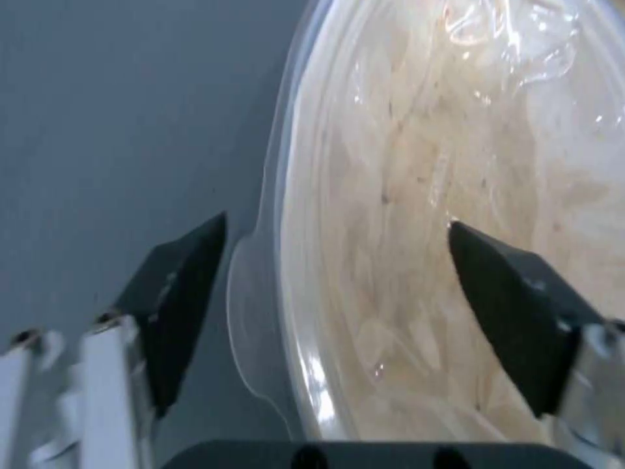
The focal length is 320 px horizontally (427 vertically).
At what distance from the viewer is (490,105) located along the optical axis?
0.161 meters

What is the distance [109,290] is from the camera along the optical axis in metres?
0.130

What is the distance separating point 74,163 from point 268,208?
8.7cm

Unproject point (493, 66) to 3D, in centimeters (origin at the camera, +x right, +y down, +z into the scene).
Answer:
(9.2, -6.4, 16.0)

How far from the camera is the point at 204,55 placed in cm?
17.4

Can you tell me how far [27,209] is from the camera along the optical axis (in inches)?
5.16

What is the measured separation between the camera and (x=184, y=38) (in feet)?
0.570

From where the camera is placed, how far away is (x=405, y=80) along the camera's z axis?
0.524 ft

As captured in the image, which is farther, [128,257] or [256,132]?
[256,132]

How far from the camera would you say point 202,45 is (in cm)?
17.5

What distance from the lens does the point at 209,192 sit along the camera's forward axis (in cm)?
15.2

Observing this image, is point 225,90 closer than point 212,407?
No

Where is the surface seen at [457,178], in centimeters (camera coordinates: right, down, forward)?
(7.3, -2.1, 15.7)

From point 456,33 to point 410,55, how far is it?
0.024 meters

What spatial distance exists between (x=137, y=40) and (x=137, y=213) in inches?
2.98

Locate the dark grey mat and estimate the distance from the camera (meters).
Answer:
(111, 124), 0.150 meters

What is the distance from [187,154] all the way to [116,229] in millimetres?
41
